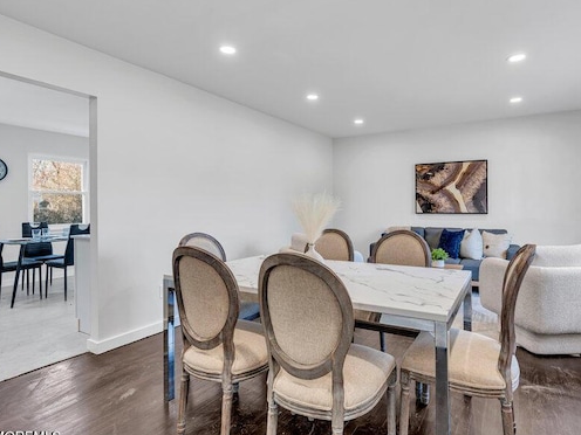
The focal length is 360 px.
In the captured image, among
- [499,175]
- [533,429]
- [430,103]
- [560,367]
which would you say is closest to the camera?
[533,429]

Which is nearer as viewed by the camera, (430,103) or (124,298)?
(124,298)

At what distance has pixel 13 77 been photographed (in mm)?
2747

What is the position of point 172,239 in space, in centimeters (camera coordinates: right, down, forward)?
(-118, 22, 379)

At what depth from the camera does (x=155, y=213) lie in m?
3.62

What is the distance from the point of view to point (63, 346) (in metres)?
3.35

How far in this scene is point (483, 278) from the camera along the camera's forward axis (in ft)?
10.8

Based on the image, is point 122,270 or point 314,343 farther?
point 122,270

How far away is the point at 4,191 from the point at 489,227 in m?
7.51

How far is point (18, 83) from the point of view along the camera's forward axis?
3999 mm

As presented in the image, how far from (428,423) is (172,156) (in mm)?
3190

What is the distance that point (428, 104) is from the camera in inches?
176

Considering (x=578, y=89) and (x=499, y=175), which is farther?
(x=499, y=175)

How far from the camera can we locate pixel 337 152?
6743 mm

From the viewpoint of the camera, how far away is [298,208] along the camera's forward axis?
2.36 m

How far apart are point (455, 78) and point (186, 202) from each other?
121 inches

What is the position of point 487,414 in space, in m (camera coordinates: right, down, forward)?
(1.15, 1.15, 2.03)

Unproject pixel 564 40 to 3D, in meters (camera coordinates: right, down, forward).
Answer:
(2.14, -1.39, 2.61)

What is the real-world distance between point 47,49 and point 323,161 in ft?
14.5

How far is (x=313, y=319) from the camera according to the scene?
55.3 inches

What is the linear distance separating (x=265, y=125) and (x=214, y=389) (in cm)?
357

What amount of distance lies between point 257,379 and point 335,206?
133 centimetres

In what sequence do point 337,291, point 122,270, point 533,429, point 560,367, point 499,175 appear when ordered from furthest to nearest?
1. point 499,175
2. point 122,270
3. point 560,367
4. point 533,429
5. point 337,291
